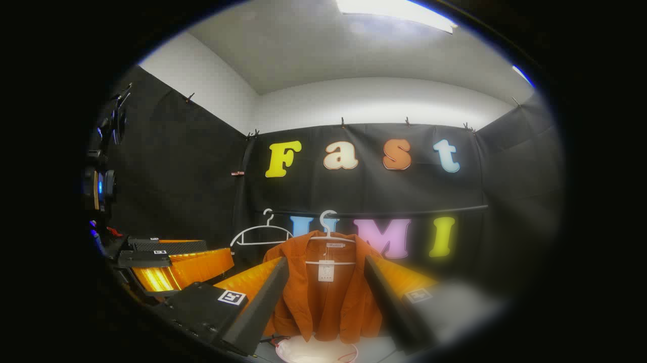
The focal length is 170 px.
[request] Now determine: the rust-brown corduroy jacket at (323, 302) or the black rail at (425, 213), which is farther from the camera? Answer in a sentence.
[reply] Comparing the black rail at (425, 213) and the rust-brown corduroy jacket at (323, 302), the more distant object is the rust-brown corduroy jacket.
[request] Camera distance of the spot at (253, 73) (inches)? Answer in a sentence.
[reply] The image puts the spot at (253, 73) at a depth of 62.8 inches.
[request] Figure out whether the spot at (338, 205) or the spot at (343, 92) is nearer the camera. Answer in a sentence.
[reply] Of the spot at (343, 92) and the spot at (338, 205), the one in front from the camera's view is the spot at (338, 205).
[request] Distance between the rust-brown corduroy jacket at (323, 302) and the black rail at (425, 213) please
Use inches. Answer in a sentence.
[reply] The estimated distance from the black rail at (425, 213) to the rust-brown corduroy jacket at (323, 302) is 17.7 inches.
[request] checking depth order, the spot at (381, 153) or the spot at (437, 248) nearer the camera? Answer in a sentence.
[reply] In this photo, of the spot at (381, 153) and the spot at (437, 248), the one closer to the camera is the spot at (437, 248).
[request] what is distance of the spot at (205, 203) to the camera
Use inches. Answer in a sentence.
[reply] The spot at (205, 203) appears at a camera distance of 32.3 inches.
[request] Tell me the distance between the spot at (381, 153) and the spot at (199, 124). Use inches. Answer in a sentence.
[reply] The estimated distance from the spot at (199, 124) to the spot at (381, 153) is 49.0 inches.
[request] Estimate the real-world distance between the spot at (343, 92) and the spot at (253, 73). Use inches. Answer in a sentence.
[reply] A string stretched from the spot at (343, 92) to the spot at (253, 73) would measure 53.2 inches.
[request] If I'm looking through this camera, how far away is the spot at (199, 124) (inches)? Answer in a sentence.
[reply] Seen from the camera, the spot at (199, 124) lies at a depth of 29.2 inches.
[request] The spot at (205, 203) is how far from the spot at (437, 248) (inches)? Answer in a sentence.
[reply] In the real scene, the spot at (437, 248) and the spot at (205, 203) are separated by 57.5 inches, point to point.
